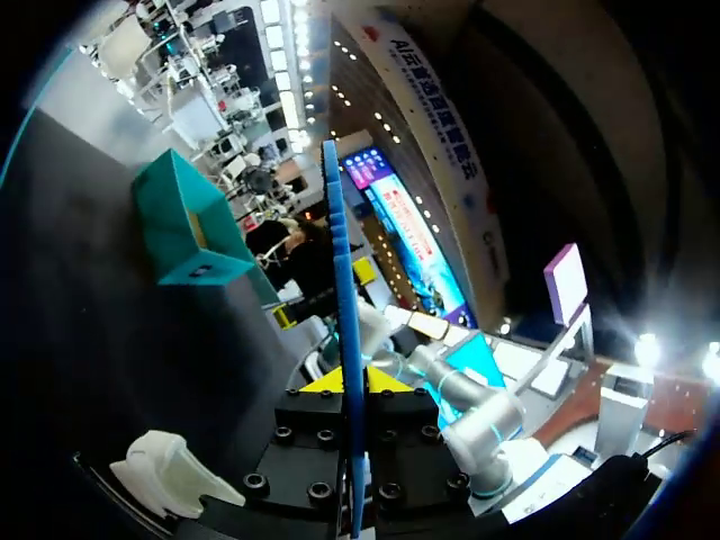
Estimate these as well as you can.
farther from viewpoint point (x=437, y=322) vs point (x=532, y=359) = Point (x=437, y=322).
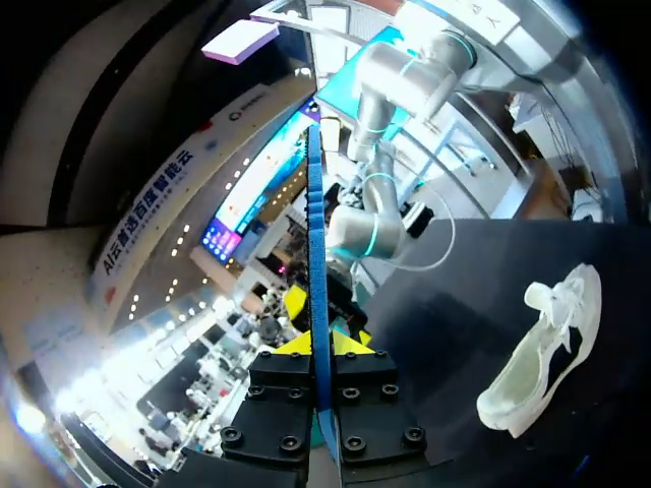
farther from viewpoint the insole at (x=316, y=234) vs point (x=414, y=94) = Point (x=414, y=94).
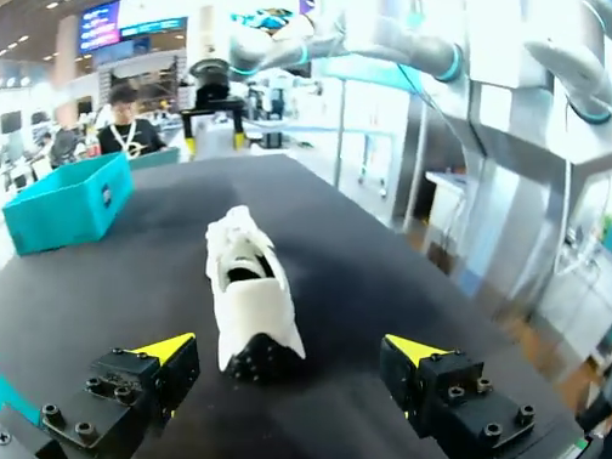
farther from viewpoint point (x=118, y=56) vs point (x=323, y=457) = Point (x=118, y=56).
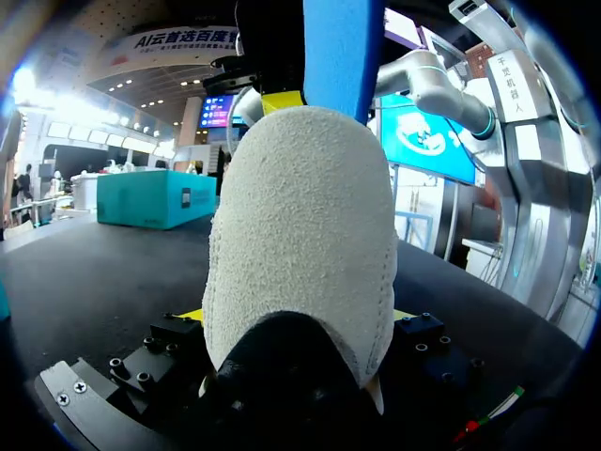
farther from viewpoint point (x=417, y=128) vs point (x=166, y=97) = Point (x=166, y=97).
